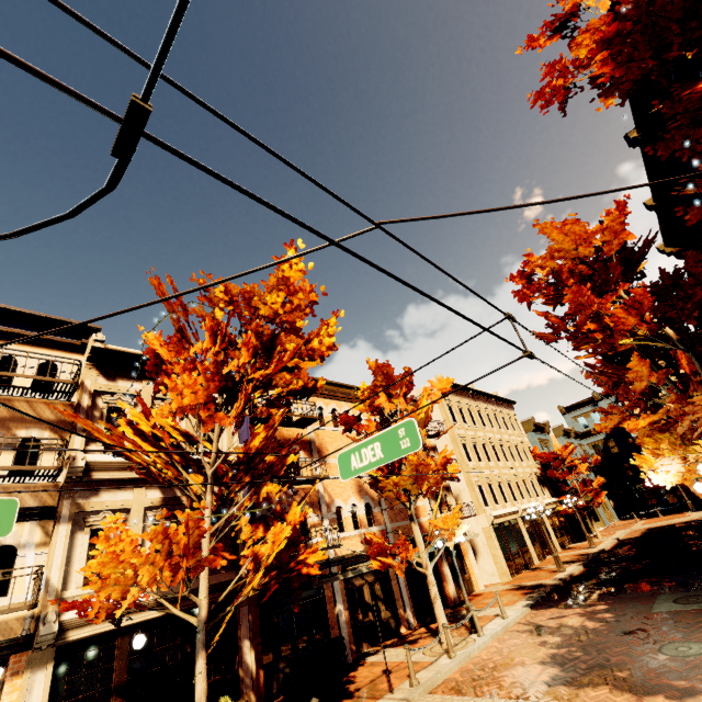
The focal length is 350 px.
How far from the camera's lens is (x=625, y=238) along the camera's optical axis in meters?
9.16

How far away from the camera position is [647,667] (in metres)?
7.79

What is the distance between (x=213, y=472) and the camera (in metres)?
9.23

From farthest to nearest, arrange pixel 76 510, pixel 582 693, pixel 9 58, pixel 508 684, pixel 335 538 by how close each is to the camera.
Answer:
pixel 335 538, pixel 76 510, pixel 508 684, pixel 582 693, pixel 9 58

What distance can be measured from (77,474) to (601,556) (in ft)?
92.7

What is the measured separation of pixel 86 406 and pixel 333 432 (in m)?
10.8

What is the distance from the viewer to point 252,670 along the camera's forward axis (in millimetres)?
10555

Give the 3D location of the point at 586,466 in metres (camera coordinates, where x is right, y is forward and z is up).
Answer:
(21.01, 31.34, -10.33)

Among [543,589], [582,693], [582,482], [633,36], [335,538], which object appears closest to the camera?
[633,36]

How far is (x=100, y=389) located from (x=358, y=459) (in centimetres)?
1035

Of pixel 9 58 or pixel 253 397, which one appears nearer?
pixel 9 58

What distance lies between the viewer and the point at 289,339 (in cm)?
942

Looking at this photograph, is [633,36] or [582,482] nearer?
[633,36]

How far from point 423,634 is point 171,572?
1206 centimetres

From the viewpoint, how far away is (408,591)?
16.7 meters

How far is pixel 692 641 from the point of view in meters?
8.46

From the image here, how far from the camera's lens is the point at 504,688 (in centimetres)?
847

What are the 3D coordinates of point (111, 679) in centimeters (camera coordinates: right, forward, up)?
(-596, 873, -817)

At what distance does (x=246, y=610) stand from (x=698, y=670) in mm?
11391

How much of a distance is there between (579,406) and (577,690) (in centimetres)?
5179

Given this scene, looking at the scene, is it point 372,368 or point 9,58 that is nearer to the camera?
point 9,58

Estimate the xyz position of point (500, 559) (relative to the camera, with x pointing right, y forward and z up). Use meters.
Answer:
(9.13, 21.41, -12.74)

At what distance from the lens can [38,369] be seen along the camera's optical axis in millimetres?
11211
